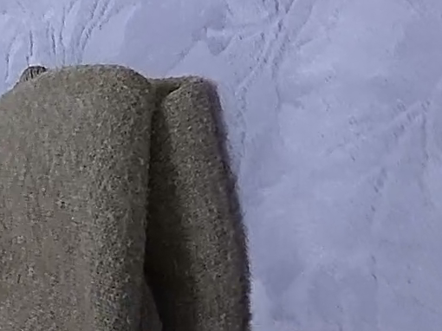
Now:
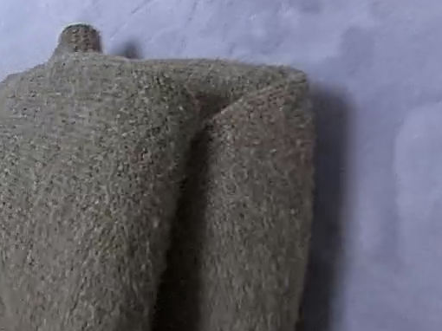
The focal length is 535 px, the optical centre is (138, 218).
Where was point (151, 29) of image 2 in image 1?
out of view
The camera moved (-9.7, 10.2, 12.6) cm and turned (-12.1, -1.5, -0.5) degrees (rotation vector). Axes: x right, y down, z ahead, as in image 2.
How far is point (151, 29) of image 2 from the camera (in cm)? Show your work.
Match in image 1: out of view, so can't triangulate
Depth by eye ≈ 15.1 cm
